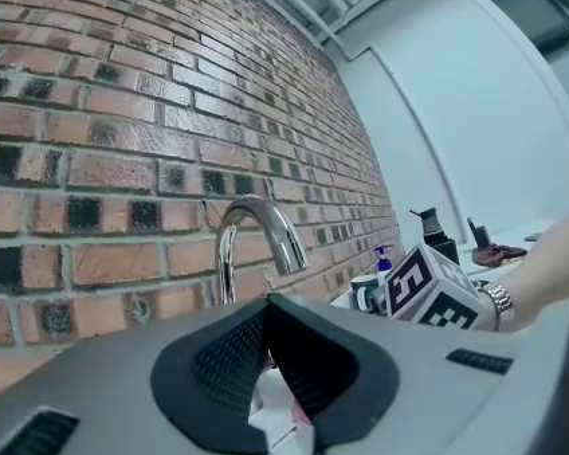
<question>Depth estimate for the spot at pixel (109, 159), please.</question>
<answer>20.7cm.</answer>
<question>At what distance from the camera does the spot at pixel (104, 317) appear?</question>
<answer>17.9cm.</answer>
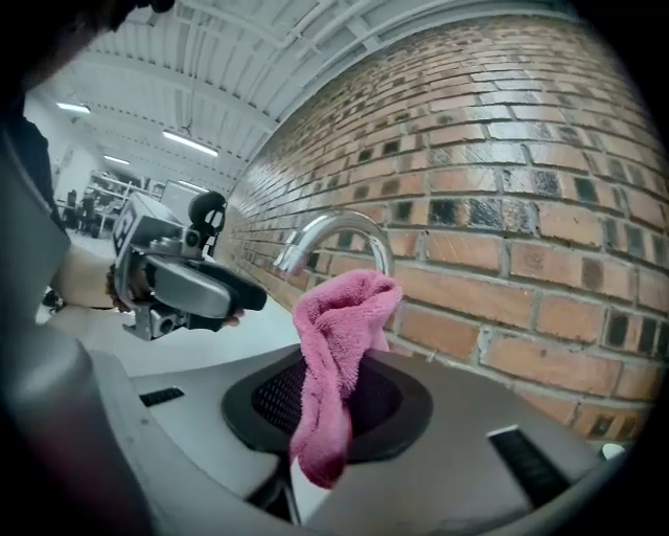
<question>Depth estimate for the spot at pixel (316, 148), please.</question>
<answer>57.8cm.</answer>
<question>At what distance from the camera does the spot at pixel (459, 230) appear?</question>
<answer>19.9cm.</answer>
